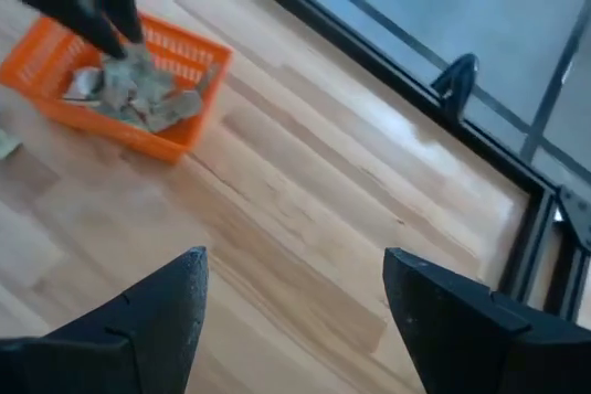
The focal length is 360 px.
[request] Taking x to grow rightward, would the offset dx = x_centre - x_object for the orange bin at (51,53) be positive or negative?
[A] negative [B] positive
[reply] [B]
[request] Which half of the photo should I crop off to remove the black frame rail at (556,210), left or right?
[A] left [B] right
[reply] [B]
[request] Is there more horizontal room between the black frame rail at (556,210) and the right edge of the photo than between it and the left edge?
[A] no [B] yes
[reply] [A]
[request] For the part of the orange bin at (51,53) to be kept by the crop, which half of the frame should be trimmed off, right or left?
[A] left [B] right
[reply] [B]
